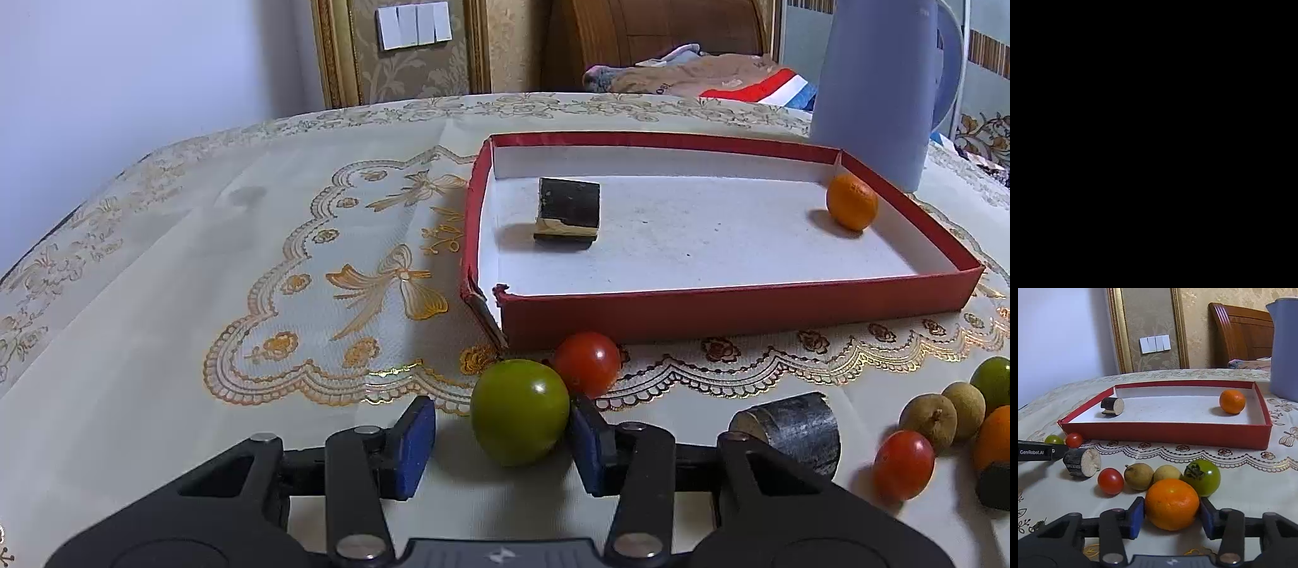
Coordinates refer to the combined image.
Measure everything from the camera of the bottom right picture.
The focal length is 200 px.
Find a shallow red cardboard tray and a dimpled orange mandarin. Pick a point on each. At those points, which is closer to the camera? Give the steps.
Shallow red cardboard tray: at (1166, 436), depth ≈ 25.8 cm
Dimpled orange mandarin: at (1172, 504), depth ≈ 12.5 cm
Compare the depths: 12.5 < 25.8
Answer: dimpled orange mandarin
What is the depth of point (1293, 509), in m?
0.15
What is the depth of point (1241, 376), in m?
0.54
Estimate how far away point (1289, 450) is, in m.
0.22
